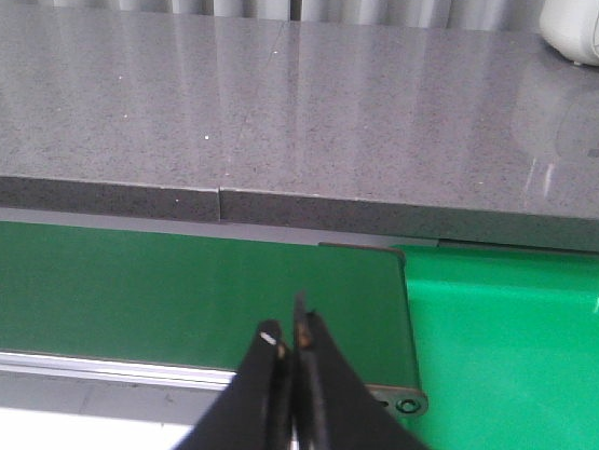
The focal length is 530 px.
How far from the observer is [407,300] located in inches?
17.59

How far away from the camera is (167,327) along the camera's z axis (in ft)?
1.33

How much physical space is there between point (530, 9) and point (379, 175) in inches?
27.10

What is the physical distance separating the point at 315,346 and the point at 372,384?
0.964 ft

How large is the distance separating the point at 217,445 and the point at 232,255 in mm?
409

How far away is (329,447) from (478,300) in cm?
51.1

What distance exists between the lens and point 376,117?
2.234ft

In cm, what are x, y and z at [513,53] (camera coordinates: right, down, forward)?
(36.4, -29.3, 92.0)

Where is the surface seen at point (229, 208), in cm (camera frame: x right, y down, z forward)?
(-7.1, -1.6, 53.6)

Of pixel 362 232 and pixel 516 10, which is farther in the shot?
pixel 516 10

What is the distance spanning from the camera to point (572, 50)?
83.8 centimetres

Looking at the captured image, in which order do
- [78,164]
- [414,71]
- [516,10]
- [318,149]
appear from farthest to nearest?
[516,10], [414,71], [318,149], [78,164]

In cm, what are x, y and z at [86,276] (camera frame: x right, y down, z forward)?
(-18.0, 4.4, 44.6)

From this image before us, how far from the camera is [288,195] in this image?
523 mm

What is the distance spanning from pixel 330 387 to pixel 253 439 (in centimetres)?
1.7

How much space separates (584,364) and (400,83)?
0.46 meters

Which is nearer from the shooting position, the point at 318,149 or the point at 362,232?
the point at 362,232

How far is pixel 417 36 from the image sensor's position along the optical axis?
988mm

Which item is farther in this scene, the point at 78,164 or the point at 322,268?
the point at 78,164

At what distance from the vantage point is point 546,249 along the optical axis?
1.792 feet

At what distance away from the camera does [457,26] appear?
1.05 metres

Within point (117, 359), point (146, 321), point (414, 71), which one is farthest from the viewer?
point (414, 71)

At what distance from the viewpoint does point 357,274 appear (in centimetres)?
46.5
